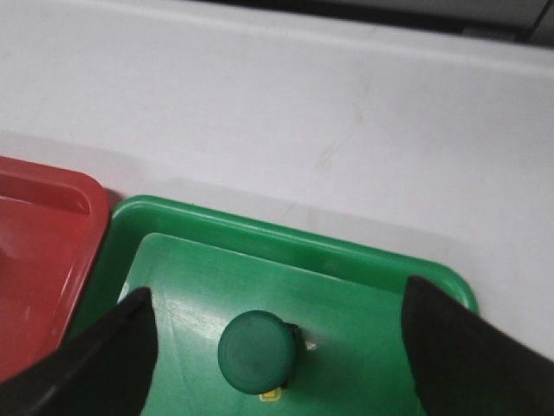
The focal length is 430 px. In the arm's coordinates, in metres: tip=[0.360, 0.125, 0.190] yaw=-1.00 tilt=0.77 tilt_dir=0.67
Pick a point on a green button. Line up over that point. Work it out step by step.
Green button: at (256, 348)
Where the gripper would land: (313, 355)
Gap right in the image ≈ -0.024 m
Gap up in the image ≈ -0.001 m
Image right, in the arm's axes = (cos(yaw), sin(yaw)) = (cos(-1.00), sin(-1.00)) = (0.540, -0.841)
Image up, in the arm's axes = (-sin(yaw), cos(yaw)) = (0.841, 0.540)
Move = gap right * image right + gap up * image up = -0.024 * (0.540, -0.841) + (-0.001) * (0.841, 0.540) = (-0.014, 0.020) m
New position = tip + move = (0.360, 0.125) + (-0.014, 0.020) = (0.346, 0.145) m
Length of the move = sqrt((-0.014)^2 + 0.020^2) = 0.024 m
Lined up already (within 0.02 m)? 0.024 >= 0.02, so no
